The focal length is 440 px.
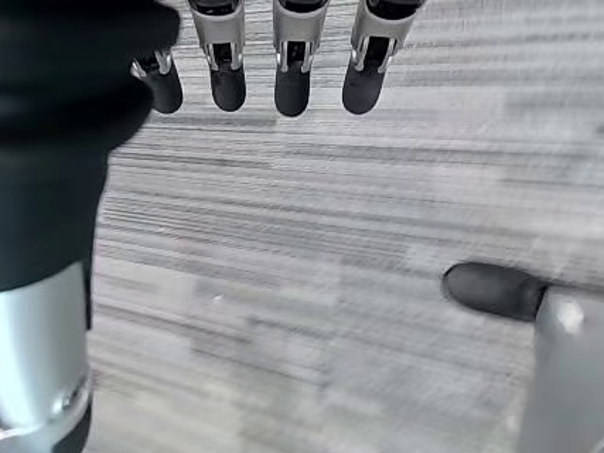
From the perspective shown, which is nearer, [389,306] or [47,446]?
[47,446]

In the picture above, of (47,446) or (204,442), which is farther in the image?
(204,442)

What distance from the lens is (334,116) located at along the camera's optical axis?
64.4cm

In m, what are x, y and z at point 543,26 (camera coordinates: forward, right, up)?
(0.558, 0.285, 0.239)

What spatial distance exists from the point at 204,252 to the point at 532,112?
0.492 metres

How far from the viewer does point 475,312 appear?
57.7 centimetres

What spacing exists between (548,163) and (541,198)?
42 millimetres

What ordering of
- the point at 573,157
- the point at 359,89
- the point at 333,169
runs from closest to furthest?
the point at 359,89 → the point at 573,157 → the point at 333,169

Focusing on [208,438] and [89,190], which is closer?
[89,190]

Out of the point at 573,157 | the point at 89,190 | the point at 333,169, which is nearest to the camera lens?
the point at 89,190

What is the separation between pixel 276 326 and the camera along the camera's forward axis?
0.670 meters

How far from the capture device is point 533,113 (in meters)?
0.560

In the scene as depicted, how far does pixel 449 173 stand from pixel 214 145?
35.8 cm

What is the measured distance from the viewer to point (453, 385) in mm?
590

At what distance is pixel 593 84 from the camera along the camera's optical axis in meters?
0.541

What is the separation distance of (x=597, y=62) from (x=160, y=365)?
740 mm

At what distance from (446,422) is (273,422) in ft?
0.786

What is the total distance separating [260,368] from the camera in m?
0.678

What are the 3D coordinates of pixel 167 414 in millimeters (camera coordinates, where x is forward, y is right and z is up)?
(736, -225, -311)

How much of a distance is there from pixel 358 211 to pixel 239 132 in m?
0.229

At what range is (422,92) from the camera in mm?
602

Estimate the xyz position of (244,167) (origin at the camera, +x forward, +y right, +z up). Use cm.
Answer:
(69.3, -9.2, 9.2)

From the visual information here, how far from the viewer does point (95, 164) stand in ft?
0.199
